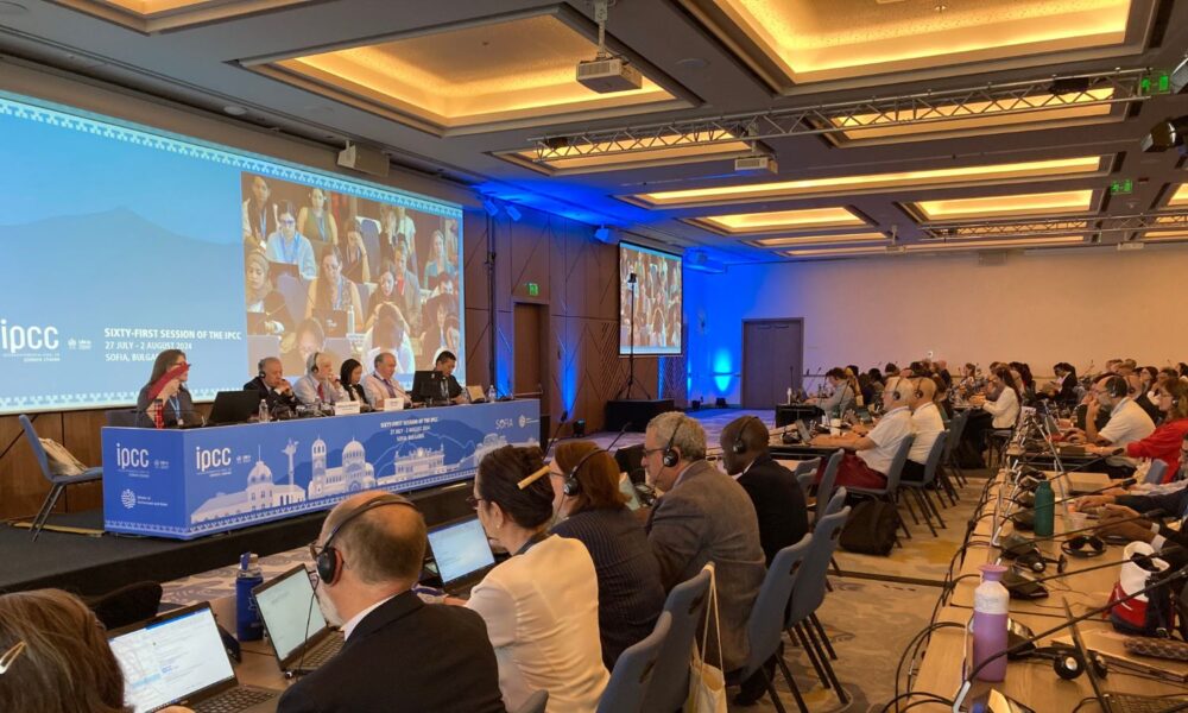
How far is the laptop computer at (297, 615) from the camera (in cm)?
214.8
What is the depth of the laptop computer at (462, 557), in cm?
285.9
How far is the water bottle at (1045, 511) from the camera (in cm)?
327.7
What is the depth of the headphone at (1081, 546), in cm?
307.8
